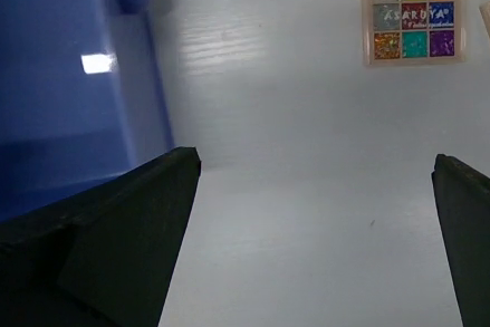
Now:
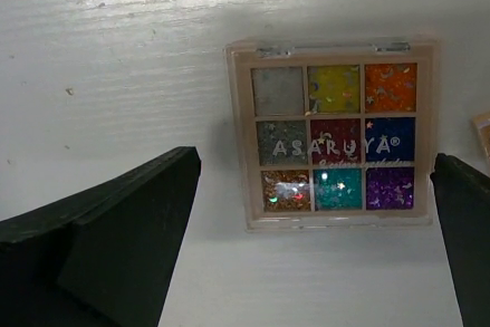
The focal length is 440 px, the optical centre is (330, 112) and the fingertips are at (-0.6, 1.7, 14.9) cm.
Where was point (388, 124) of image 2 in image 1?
[440, 5]
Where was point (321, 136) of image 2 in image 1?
[406, 13]
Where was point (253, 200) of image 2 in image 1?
[370, 51]
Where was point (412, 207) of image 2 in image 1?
[453, 55]
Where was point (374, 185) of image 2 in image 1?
[434, 41]
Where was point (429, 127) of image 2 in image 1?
[460, 7]
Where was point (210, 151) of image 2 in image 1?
[347, 22]
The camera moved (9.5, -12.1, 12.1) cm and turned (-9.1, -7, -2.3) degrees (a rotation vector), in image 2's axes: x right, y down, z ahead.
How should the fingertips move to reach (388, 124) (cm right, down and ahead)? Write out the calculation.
Same point in image 1: (440, 5)
Lens distortion: small
Without the rotation = (440, 5) rotated by (9.1, 7, 2.3) degrees = (513, -73)
Disparity in y = -73 - 124 = -197 px
Pixels from centre = -73 - 112 = -185 px
Depth = (focal length * move down - pixels from centre * move ahead) / disparity = (440 * (-12.1) - (-185) * 12.1) / (-197) = (-5324 - (-2238.5)) / (-197) = -3085.5 / (-197) = 15.7 cm
Right of the camera = (x - centre x) * depth / focal length = (388 - 330) * 15.7 / 440 = 2.1 cm
Down from the camera = (y - centre y) * depth / focal length = (124 - 112) * 15.7 / 440 = 0.4 cm
Offset = (right, down, depth) - fingertips = (2.1, 0.4, 15.7) - (-0.6, 1.7, 14.9) = (2.7, -1.3, 0.8) cm
Between the fingers? maybe
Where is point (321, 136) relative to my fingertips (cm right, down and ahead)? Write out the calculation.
Same point in image 1: (406, 13)
Lens distortion: small
Without the rotation = (406, 13) rotated by (9.1, 7, 2.3) degrees = (474, -64)
Disparity in y = -64 - 136 = -200 px
Pixels from centre = -64 - 112 = -176 px
Depth = (focal length * move down - pixels from centre * move ahead) / disparity = (440 * (-12.1) - (-176) * 12.1) / (-200) = (-5324 - (-2129.6)) / (-200) = -3194.4 / (-200) = 16.0 cm
Right of the camera = (x - centre x) * depth / focal length = (321 - 330) * 16.0 / 440 = -0.3 cm
Down from the camera = (y - centre y) * depth / focal length = (136 - 112) * 16.0 / 440 = 0.9 cm
Offset = (right, down, depth) - fingertips = (-0.3, 0.9, 16.0) - (-0.6, 1.7, 14.9) = (0.3, -0.8, 1.1) cm
Between the fingers? maybe
